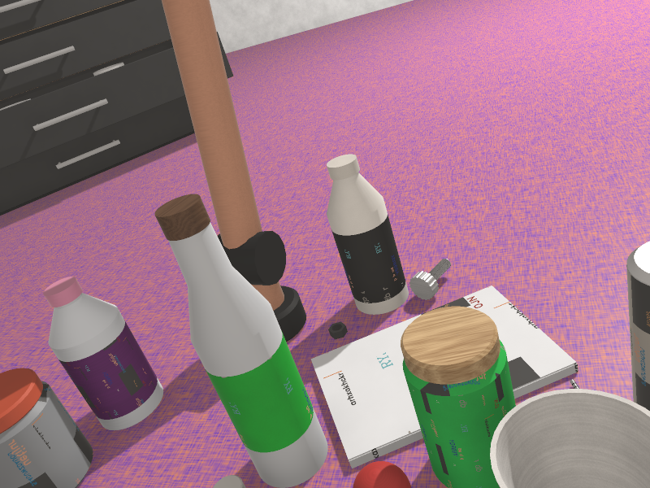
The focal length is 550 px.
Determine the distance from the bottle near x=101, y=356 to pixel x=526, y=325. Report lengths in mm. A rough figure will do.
383 mm
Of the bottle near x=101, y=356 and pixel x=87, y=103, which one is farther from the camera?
pixel x=87, y=103
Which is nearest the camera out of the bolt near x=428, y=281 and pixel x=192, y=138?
the bolt near x=428, y=281
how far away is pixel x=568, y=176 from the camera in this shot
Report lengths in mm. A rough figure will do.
721 mm
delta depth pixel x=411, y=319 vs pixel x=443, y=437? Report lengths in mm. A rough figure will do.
196 mm
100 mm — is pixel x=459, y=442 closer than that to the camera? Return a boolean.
false
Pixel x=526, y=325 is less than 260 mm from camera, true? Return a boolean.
false
